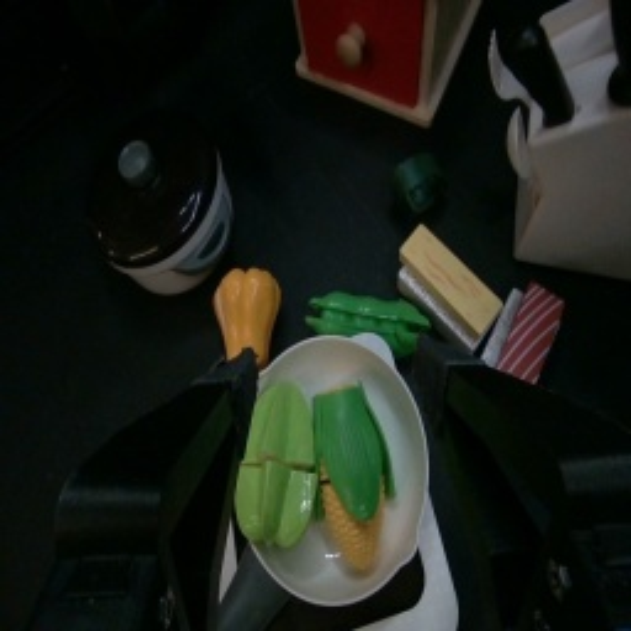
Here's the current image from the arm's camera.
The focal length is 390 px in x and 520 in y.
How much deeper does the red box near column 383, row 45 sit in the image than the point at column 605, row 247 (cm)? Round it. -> 6 cm
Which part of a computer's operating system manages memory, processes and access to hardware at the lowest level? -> The kernel
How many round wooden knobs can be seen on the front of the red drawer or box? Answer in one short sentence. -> There is one wooden knob.
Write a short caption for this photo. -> Toy vegetables in a white pan between gripper fingers
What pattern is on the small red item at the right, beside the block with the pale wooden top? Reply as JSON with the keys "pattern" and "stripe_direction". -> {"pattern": "stripes", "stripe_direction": "diagonal"}
